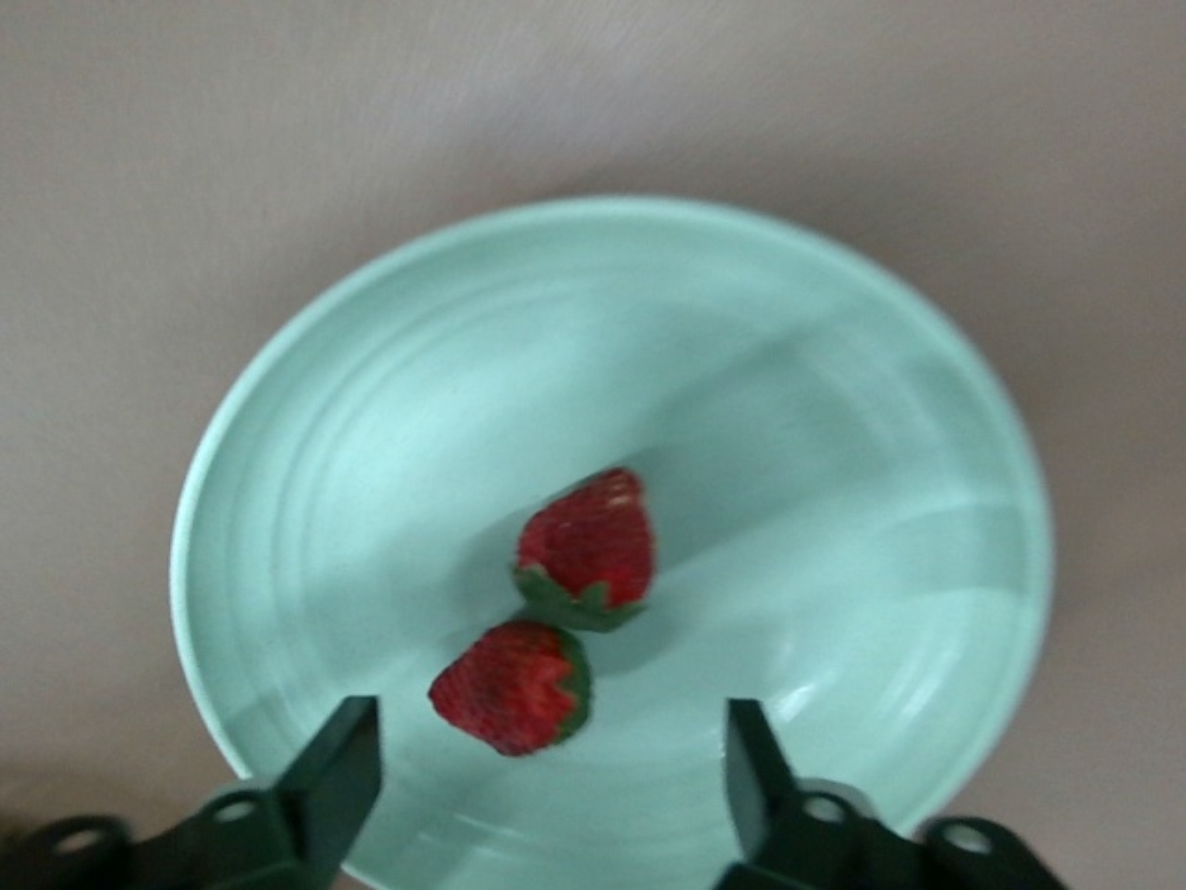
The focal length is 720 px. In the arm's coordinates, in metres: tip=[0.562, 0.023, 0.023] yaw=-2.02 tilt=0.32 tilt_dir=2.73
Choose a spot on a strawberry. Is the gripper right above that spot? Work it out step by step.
Strawberry: pixel (516, 690)
Spot straight below the gripper: (554, 716)
Gap right in the picture ≈ -0.008 m
Gap up in the picture ≈ 0.006 m
Picture right, in the arm's axes = (cos(yaw), sin(yaw)) = (cos(-2.02), sin(-2.02)) = (-0.434, -0.901)
Picture up, in the arm's axes = (-sin(yaw), cos(yaw)) = (0.901, -0.434)
Move = gap right · picture right + gap up · picture up = -0.008 · (-0.434, -0.901) + 0.006 · (0.901, -0.434) = (0.009, 0.005) m
Target = tip + move = (0.562, 0.023) + (0.009, 0.005) = (0.571, 0.028) m
Distance to move = √(0.009² + 0.005²) = 0.010 m
Lined up (within 0.02 m)? 0.010 < 0.02, so yes
